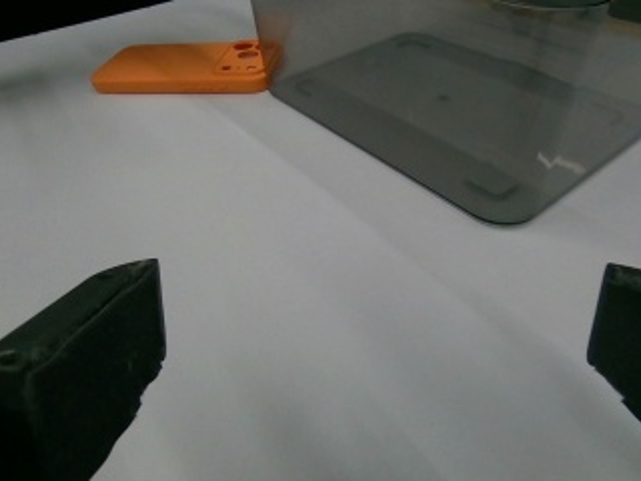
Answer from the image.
Give me the depth of the box at (x=477, y=111). Tell me briefly. Somewhere near 18.3 cm.
Of the spot at (x=223, y=31) and the spot at (x=633, y=279), which is a longer way from the camera? Answer in a sentence. The spot at (x=223, y=31) is the farther one.
Locate the case with one point. (x=181, y=69)
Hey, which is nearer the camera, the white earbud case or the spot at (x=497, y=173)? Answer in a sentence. I can't see the white earbud case here.
